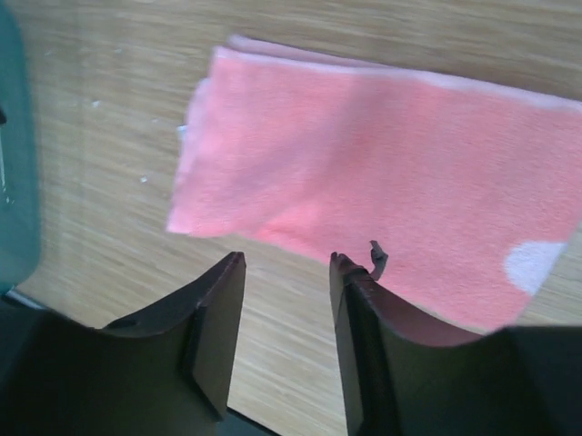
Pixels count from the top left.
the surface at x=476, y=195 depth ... 21 centimetres
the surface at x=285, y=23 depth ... 22 centimetres
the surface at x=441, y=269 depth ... 23 centimetres
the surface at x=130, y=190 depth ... 32 centimetres
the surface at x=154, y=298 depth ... 35 centimetres
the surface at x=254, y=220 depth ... 25 centimetres
